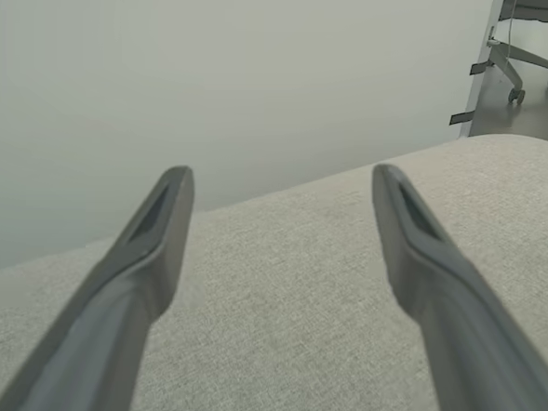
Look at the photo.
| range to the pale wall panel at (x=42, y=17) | 41.2cm |
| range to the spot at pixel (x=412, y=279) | 8.4cm |
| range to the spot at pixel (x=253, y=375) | 24.5cm |
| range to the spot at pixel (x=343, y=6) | 57.1cm |
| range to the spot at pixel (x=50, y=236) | 53.4cm |
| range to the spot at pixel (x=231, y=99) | 55.9cm |
